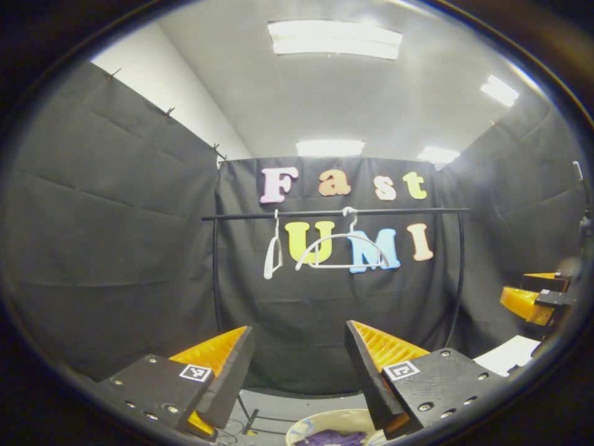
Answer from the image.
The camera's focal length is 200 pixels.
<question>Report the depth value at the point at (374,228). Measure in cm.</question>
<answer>122.1 cm.</answer>
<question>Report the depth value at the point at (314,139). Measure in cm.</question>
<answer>262.2 cm.</answer>
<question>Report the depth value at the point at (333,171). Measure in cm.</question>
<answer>135.6 cm.</answer>
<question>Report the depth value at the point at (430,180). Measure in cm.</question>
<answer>126.6 cm.</answer>
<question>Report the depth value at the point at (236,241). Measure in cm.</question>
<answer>118.2 cm.</answer>
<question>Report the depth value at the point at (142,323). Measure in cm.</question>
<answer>54.4 cm.</answer>
